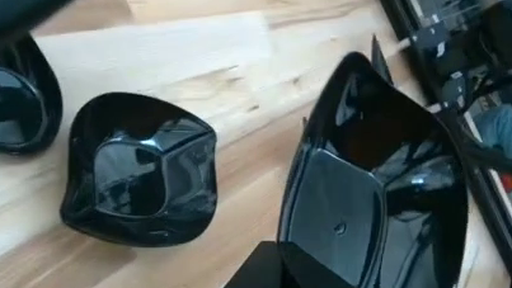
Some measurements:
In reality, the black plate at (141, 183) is 8.4 cm wide.
